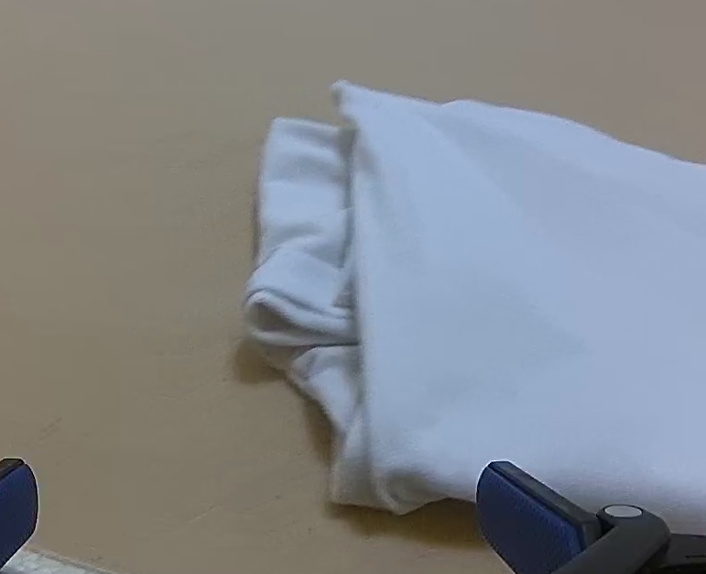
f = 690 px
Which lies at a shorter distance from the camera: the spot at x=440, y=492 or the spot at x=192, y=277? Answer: the spot at x=440, y=492
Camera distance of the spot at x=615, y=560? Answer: 0.084 meters
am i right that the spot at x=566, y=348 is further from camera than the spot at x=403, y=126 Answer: nope
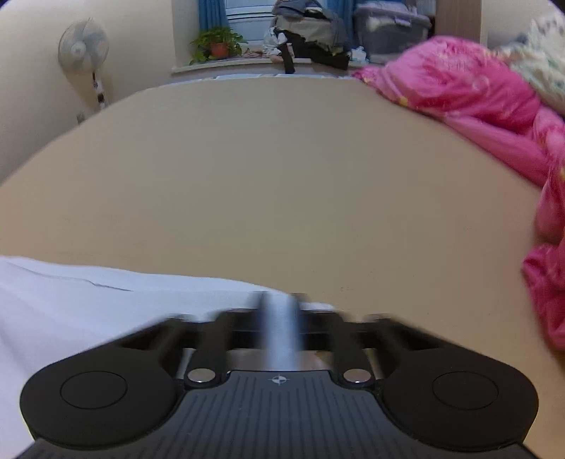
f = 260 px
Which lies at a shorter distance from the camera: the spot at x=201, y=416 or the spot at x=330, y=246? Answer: the spot at x=201, y=416
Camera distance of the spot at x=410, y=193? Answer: 0.343 meters
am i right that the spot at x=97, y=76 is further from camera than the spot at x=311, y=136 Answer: yep
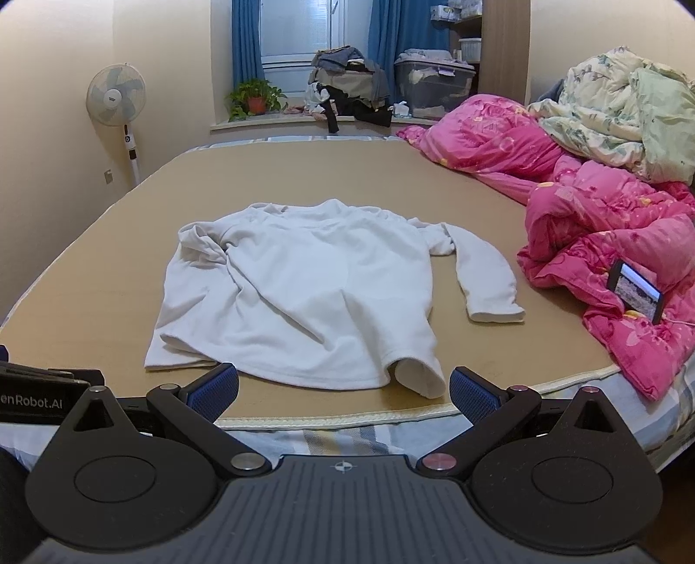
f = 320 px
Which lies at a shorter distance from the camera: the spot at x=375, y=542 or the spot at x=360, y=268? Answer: the spot at x=375, y=542
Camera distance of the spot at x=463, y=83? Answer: 1.962 meters
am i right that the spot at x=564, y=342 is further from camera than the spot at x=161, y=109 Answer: nope
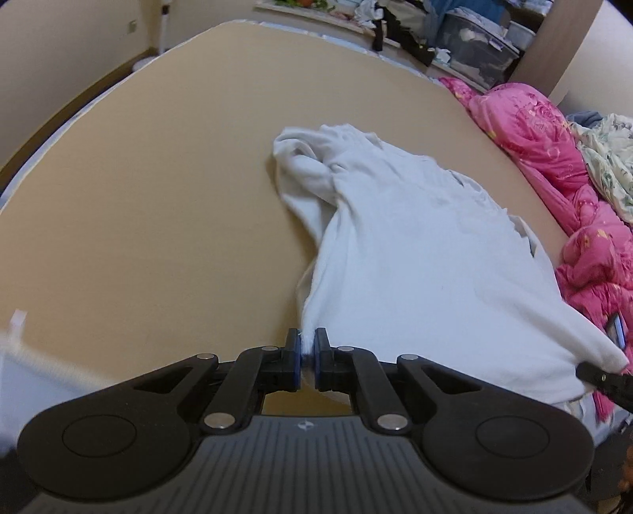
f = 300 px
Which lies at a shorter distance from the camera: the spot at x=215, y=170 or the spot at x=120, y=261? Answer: the spot at x=120, y=261
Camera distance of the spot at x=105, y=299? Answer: 0.249 meters
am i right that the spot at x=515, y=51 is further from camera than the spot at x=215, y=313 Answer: yep
